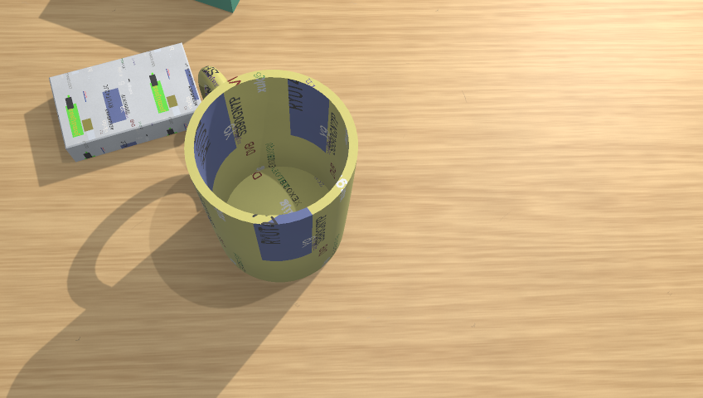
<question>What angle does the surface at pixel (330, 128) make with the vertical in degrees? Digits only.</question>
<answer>1</answer>
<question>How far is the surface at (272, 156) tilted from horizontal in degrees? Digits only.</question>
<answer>89</answer>
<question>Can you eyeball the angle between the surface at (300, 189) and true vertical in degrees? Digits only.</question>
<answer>90</answer>
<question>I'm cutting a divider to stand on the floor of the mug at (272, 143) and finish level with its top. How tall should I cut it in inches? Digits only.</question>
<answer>4.1</answer>
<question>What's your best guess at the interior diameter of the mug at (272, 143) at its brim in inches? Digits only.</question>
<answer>3.0</answer>
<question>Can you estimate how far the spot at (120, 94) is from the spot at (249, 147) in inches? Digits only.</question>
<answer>4.0</answer>
